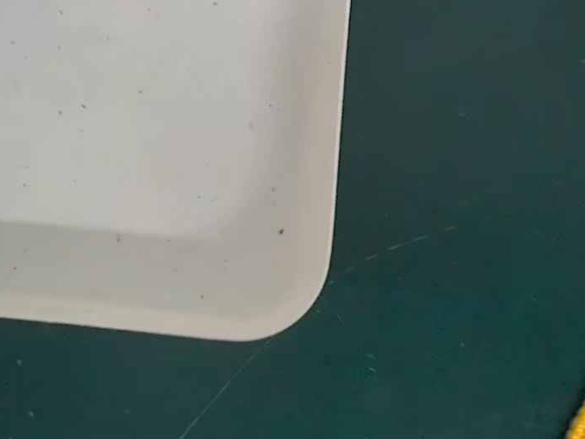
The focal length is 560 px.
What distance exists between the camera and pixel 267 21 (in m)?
0.236

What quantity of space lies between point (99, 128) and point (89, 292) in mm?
60

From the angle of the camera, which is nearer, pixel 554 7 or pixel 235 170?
pixel 235 170

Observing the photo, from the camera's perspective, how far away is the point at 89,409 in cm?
19.8

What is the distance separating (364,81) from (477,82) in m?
0.046

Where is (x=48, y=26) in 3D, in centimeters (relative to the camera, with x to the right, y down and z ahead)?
(-9.7, -7.0, 23.3)

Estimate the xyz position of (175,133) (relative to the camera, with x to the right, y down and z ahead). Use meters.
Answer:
(-0.046, -0.030, 0.224)

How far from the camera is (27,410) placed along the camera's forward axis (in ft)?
0.649

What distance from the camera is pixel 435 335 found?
20.9 centimetres

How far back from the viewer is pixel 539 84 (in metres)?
0.235

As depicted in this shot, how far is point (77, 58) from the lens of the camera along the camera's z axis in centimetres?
23.0

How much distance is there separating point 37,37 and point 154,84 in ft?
0.163

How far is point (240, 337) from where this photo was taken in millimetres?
206

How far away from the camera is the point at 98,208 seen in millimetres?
216

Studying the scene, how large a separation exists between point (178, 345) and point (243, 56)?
110 mm
